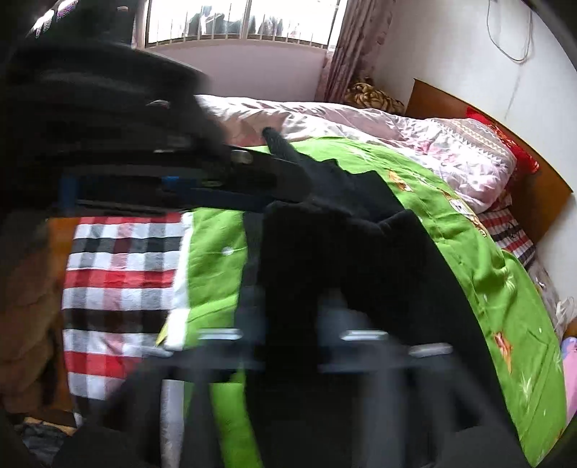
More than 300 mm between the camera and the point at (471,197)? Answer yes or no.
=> yes
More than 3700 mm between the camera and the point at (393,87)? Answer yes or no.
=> no
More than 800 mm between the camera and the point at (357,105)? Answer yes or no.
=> yes
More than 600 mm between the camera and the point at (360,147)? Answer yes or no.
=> no
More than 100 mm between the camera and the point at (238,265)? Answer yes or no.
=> yes
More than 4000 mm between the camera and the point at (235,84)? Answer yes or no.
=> no
